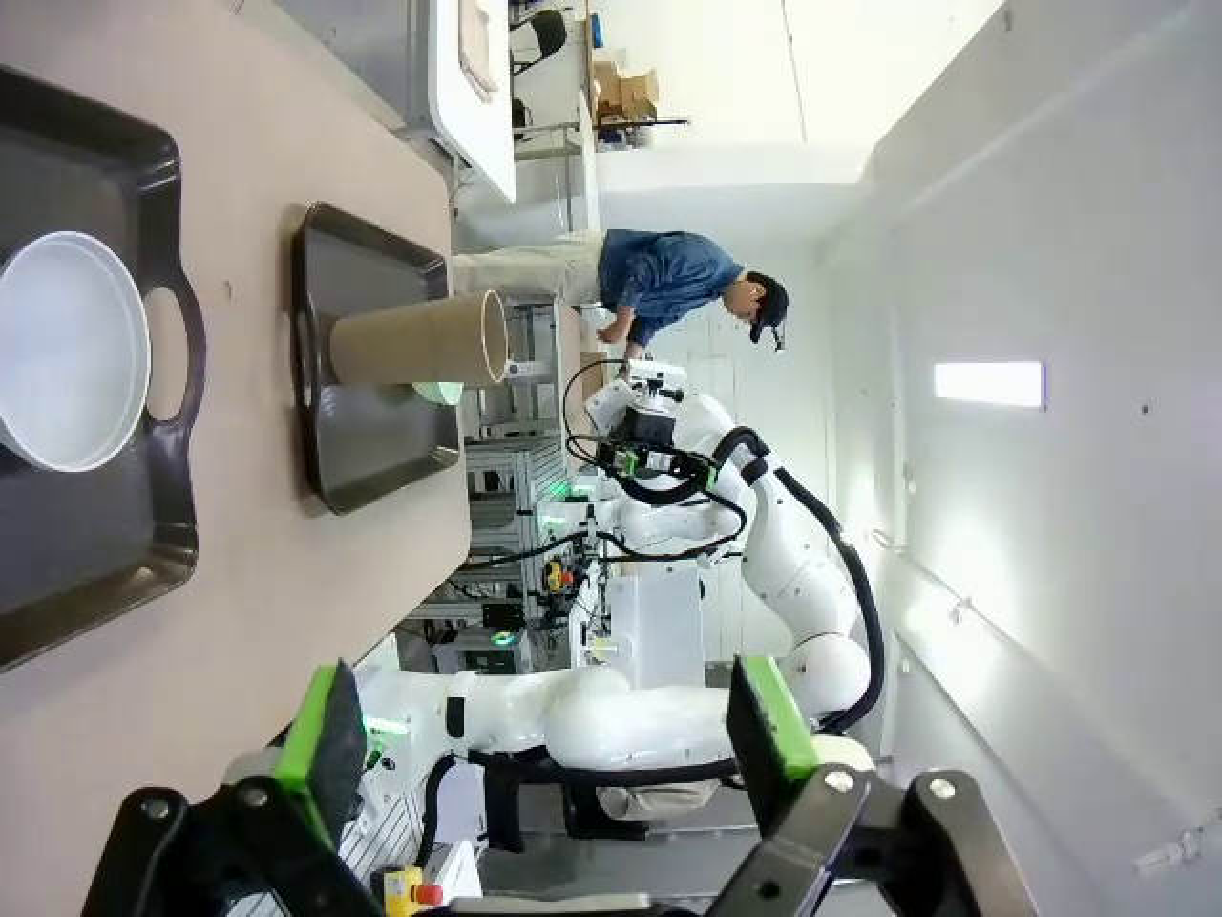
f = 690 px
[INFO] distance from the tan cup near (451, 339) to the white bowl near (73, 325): 34.2 cm
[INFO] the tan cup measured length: 17.2 cm
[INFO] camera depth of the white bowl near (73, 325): 28.7 cm
